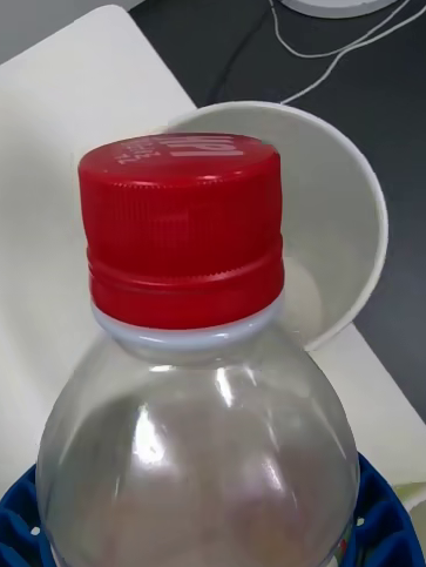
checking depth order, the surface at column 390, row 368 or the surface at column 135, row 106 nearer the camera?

The surface at column 135, row 106

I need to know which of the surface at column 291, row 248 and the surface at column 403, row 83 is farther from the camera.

The surface at column 403, row 83

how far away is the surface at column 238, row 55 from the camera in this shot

1.64 m

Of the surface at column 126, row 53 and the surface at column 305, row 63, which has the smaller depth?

The surface at column 126, row 53

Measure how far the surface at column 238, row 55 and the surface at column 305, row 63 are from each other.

0.24 m

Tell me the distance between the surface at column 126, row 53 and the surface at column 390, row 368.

0.96 m

